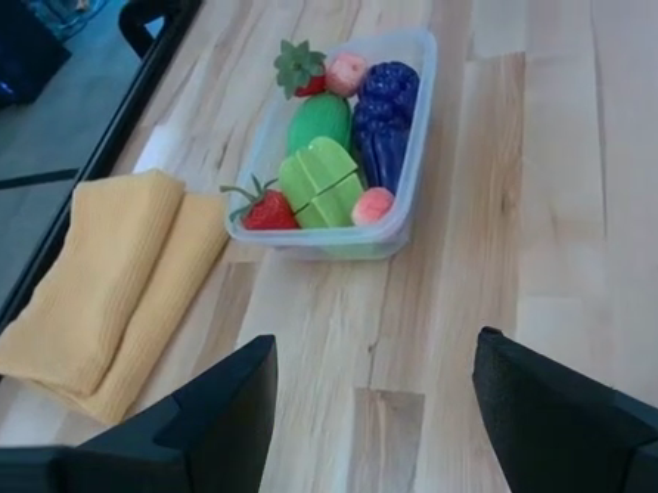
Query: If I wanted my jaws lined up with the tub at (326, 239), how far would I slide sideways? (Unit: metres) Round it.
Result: left: 0.01 metres
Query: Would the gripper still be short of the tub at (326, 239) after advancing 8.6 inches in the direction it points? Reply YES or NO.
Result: NO
